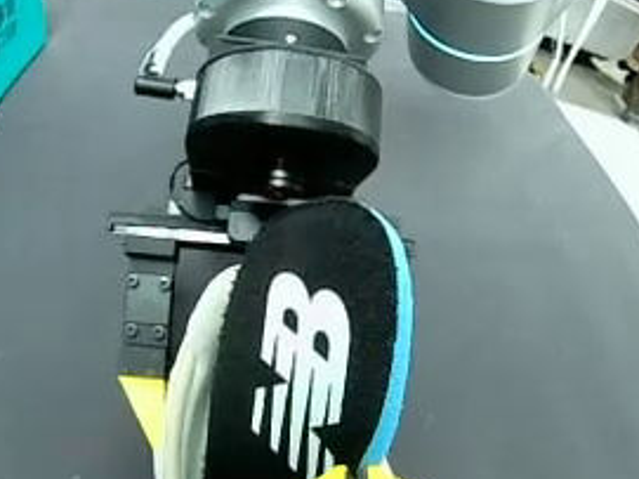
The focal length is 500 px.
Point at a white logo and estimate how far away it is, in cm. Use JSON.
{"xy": [307, 336], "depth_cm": 12.7}
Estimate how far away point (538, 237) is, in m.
0.412
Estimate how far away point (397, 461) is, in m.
0.255
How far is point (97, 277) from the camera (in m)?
0.278
